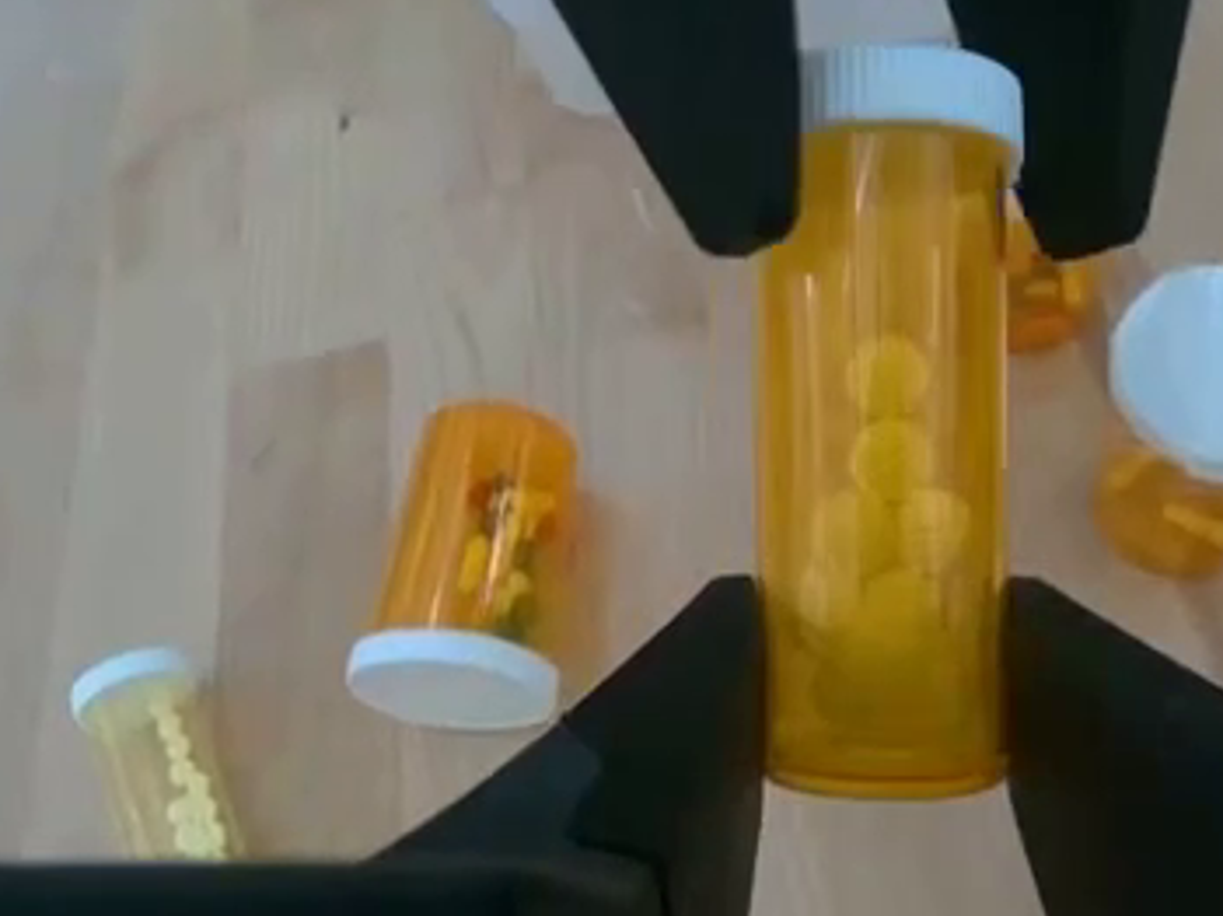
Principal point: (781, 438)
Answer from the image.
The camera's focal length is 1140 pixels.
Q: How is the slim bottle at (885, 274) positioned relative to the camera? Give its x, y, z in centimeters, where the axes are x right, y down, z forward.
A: 0.9, -1.4, 9.5
